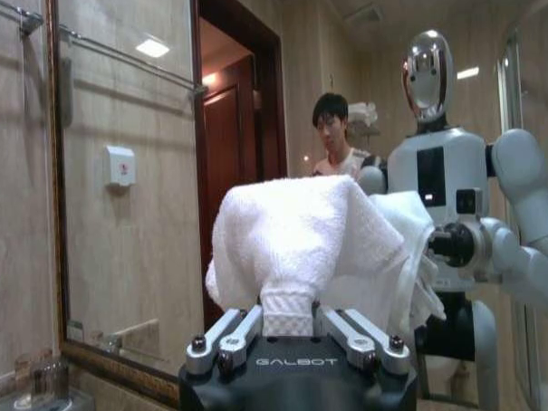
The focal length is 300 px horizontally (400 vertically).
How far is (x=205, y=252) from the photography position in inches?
56.33

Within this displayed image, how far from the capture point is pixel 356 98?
104.72 inches

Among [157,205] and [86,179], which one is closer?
[86,179]

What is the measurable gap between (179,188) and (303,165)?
39.38 inches

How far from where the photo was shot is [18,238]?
0.851 meters

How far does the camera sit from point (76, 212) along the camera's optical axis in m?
0.985

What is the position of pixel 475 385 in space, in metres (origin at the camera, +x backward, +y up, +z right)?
(-0.856, -0.396, 0.593)

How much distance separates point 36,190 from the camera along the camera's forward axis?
0.891 metres

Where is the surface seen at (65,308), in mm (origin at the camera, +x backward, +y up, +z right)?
(-825, -219, -593)

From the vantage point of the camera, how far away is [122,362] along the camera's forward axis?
66.2cm

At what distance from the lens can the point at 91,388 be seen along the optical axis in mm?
754

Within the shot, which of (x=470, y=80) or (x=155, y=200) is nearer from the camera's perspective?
(x=155, y=200)

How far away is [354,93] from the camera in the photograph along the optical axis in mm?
2610

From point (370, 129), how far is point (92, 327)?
200.8 cm

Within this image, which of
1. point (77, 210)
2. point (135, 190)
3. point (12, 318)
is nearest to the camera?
point (12, 318)

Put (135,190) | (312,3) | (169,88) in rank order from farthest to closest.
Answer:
(312,3)
(169,88)
(135,190)

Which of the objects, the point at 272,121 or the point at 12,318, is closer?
the point at 12,318

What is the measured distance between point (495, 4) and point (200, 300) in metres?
2.792

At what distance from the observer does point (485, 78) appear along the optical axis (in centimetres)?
239.5

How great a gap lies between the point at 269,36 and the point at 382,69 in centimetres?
133.3

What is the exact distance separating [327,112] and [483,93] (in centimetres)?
161.0

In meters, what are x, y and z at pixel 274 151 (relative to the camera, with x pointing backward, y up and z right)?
(-2.052, 0.283, 0.008)

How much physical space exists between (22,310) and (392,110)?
9.222 feet
